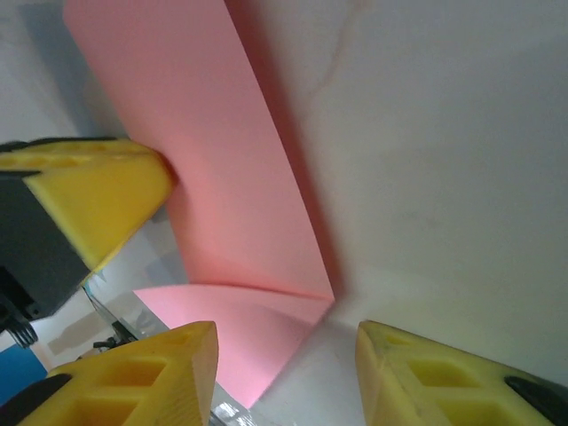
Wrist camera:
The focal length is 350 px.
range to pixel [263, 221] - 10cm
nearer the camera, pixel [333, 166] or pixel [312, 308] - pixel [333, 166]
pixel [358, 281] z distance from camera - 9cm
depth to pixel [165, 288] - 21cm
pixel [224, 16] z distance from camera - 8cm
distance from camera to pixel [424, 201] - 6cm
